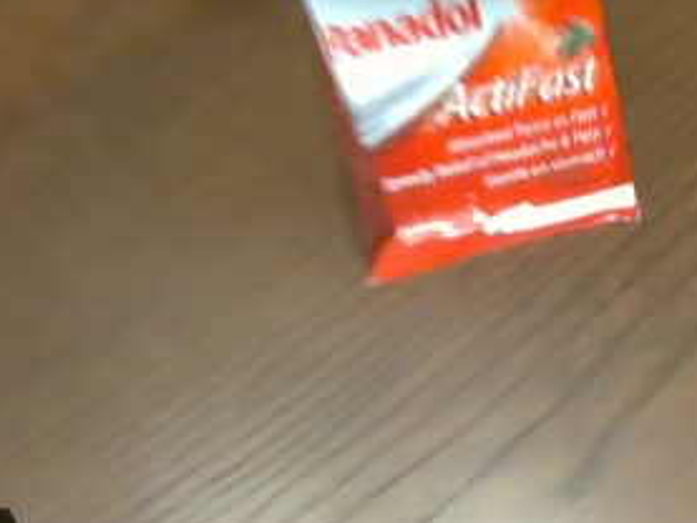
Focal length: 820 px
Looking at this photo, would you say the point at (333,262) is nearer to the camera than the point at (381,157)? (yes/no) no
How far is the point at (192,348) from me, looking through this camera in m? 0.234
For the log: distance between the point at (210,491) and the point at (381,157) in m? 0.114
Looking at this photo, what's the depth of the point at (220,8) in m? 0.221
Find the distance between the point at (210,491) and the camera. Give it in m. 0.239
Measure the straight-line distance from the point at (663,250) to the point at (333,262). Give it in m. 0.094
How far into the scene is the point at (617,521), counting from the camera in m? 0.239
